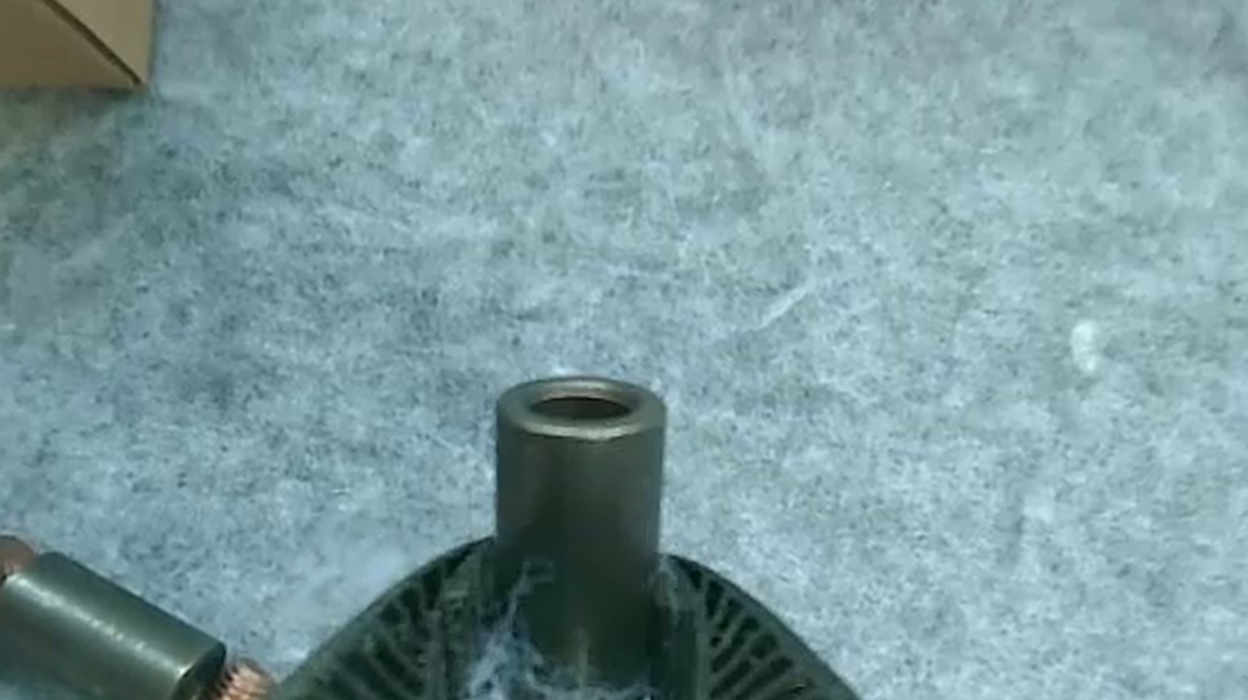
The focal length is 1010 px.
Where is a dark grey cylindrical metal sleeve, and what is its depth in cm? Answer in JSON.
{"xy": [65, 618], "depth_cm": 16.2}
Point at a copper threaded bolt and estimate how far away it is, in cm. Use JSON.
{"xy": [244, 685], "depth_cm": 16.9}
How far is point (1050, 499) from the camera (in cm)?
17.4
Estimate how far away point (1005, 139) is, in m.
0.18
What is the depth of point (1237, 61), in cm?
18.4
